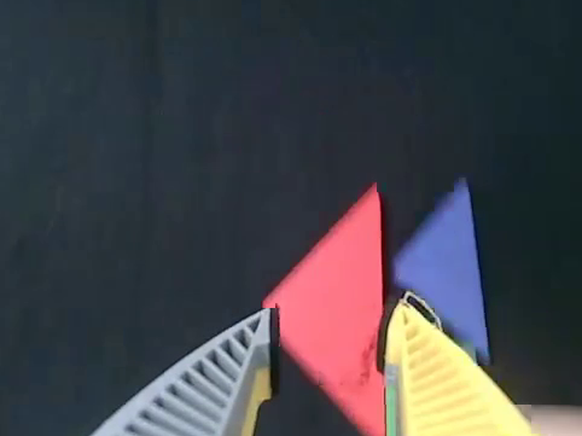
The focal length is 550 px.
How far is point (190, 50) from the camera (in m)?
0.244
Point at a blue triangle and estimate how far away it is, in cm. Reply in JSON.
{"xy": [446, 263], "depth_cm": 21.6}
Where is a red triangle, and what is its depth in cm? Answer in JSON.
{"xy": [337, 297], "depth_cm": 21.7}
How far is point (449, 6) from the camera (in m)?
0.239
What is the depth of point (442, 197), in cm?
22.4
